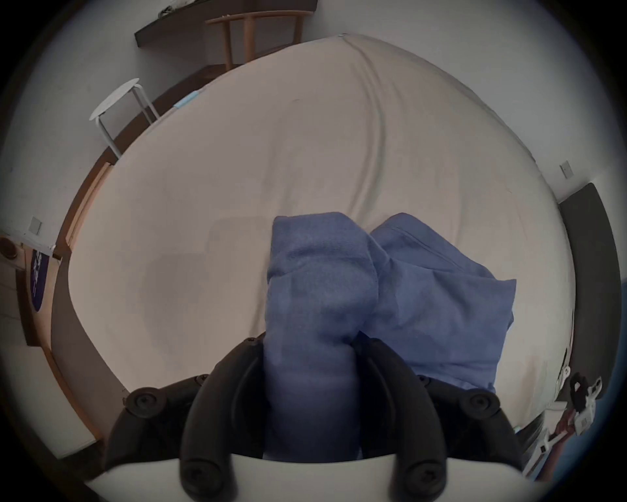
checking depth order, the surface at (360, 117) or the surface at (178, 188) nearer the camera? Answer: surface at (178, 188)
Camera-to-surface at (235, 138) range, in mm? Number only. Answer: 198
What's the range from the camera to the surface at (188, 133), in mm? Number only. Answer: 194
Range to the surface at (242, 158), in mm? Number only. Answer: 195
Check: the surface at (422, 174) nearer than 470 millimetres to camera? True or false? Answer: true
